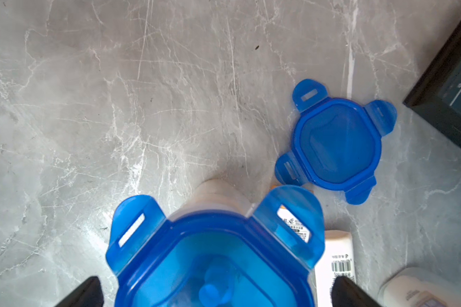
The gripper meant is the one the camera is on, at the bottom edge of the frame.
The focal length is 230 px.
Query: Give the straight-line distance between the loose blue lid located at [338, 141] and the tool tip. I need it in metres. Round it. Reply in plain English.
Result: From the fingertips, the distance to the loose blue lid located at [338, 141] comes to 0.19 metres.
